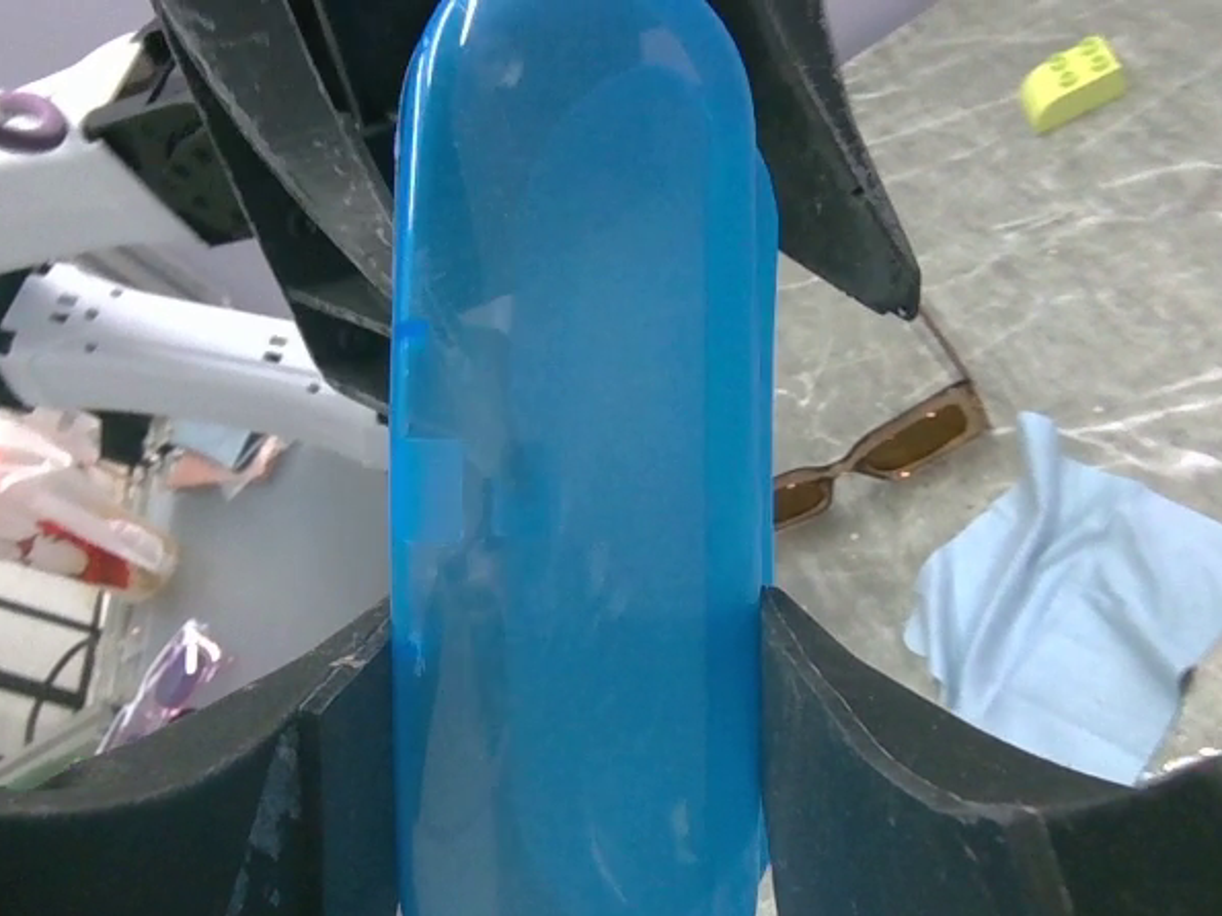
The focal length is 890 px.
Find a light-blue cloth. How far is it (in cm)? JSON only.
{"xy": [1093, 584], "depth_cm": 37.4}
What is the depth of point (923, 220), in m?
0.522
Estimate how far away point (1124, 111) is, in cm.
47.8
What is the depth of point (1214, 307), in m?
0.401
